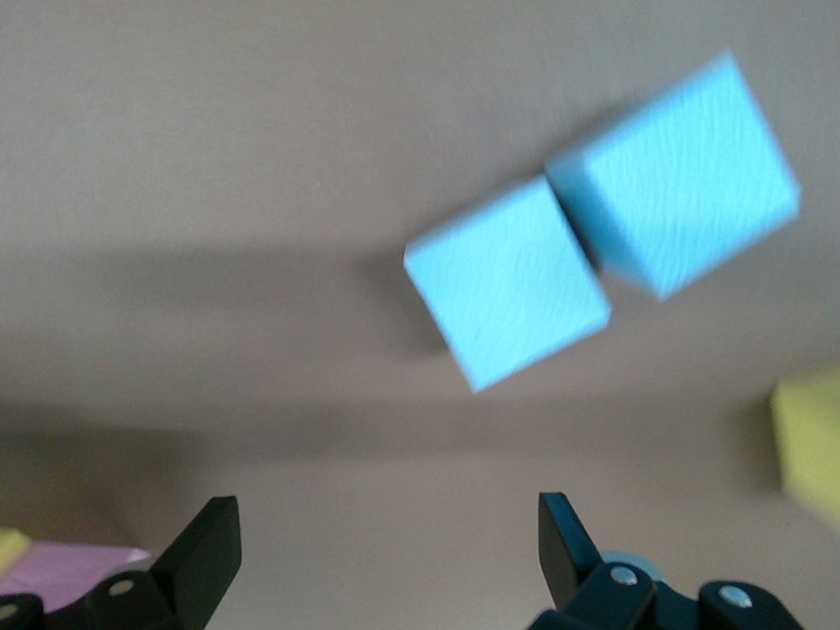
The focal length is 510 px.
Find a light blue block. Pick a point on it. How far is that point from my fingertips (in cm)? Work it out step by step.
Where the fingertips would meet: pixel (389, 502), depth ≈ 16.4 cm
Light blue block: pixel (505, 282), depth ≈ 19.0 cm
Forward = object depth − fingertip depth = 19.0 − 16.4 = 2.6 cm
Right of the fingertips ≈ 4.2 cm
Down from the fingertips ≈ -7.2 cm
Distance = √(forward² + right² + down²) = √(2.6² + 4.2² + (-7.2)²) = 8.7 cm
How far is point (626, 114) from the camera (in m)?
0.230
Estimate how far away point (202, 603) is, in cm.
12.2
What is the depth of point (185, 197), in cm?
23.7
